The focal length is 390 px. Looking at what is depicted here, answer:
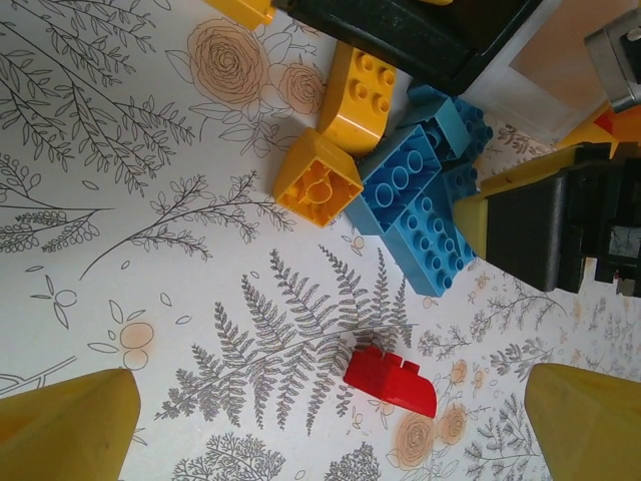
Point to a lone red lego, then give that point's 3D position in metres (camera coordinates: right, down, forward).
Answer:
[391,381], at (0.035, 0.073, 0.203)

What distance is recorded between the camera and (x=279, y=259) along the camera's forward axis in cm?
20.0

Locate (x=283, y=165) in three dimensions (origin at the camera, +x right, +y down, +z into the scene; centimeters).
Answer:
(-2.0, -3.8, 19.7)

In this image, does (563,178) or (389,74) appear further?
(389,74)

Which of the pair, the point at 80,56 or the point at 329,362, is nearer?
the point at 80,56

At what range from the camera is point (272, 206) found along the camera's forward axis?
197 mm

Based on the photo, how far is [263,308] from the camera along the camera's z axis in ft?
0.639

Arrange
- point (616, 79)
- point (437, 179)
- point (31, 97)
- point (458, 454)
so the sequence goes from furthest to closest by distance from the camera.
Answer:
point (458, 454) > point (437, 179) > point (616, 79) > point (31, 97)

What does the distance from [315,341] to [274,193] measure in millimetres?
83

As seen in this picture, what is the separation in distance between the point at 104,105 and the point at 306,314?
0.439 feet

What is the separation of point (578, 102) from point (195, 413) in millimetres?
337

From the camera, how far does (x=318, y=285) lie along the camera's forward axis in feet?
0.701

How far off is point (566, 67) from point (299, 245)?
0.897ft

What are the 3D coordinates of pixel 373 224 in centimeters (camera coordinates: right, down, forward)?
(2.6, -0.9, 20.9)

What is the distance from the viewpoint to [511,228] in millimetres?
199

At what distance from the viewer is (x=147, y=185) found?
0.535 ft

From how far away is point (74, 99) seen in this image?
14.8 centimetres

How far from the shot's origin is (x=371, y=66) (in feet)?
0.671
